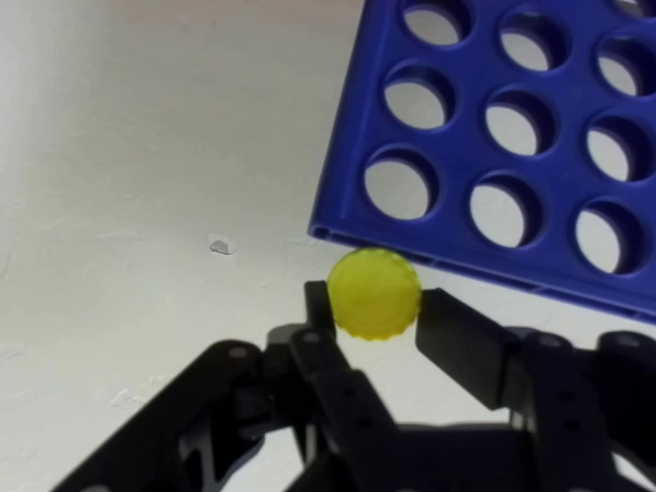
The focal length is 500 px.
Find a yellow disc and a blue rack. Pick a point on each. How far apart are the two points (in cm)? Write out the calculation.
Yellow disc: pixel (374, 290), depth: about 16.4 cm
Blue rack: pixel (562, 178), depth: about 16.6 cm
Offset in the image plane: about 7.3 cm
Depth offset = 16.6 - 16.4 = 0.2 cm
Total distance = sqrt(offset in the image plane^2 + depth offset^2) = sqrt(7.3^2 + 0.2^2) = 7.3 cm
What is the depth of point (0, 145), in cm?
33.4
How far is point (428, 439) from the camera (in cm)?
8.8
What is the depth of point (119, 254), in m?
0.329
